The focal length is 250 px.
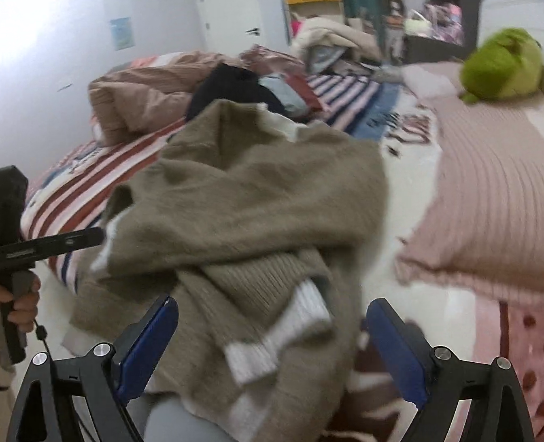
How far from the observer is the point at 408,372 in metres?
0.063

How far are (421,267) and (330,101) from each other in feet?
2.268

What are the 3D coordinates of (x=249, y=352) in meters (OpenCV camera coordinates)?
(-0.015, 0.091, 0.156)

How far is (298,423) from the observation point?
10.7cm

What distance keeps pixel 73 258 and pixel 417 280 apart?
1.655ft

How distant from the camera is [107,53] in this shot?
5.658 ft

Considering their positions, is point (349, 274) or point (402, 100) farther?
point (402, 100)

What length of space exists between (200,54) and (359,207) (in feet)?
4.489

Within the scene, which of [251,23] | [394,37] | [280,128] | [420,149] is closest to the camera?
[420,149]

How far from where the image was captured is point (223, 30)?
2689mm

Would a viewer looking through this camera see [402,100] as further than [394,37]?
No

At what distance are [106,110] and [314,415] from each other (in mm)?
932

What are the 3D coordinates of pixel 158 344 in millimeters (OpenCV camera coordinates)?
(-44, 48, 82)

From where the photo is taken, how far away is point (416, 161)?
38.4 centimetres

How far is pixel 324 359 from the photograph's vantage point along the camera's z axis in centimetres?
12.8

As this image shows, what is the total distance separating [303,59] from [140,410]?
199.6 cm

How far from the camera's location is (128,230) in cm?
21.9

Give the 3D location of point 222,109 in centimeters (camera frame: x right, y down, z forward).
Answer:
(-9.0, -20.7, 42.4)

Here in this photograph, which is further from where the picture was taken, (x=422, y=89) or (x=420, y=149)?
(x=422, y=89)

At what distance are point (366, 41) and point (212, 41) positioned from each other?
246.8cm

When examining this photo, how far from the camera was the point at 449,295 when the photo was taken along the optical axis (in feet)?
0.598

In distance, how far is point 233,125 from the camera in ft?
1.530

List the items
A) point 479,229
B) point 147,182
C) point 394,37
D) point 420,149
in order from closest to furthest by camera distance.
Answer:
point 479,229, point 147,182, point 420,149, point 394,37
